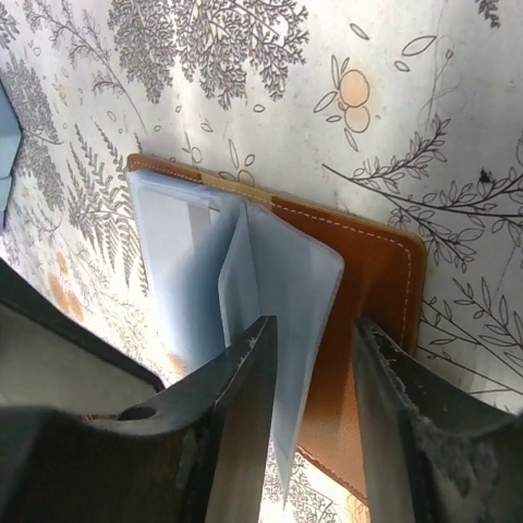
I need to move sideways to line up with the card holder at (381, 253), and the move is 20 mm right.
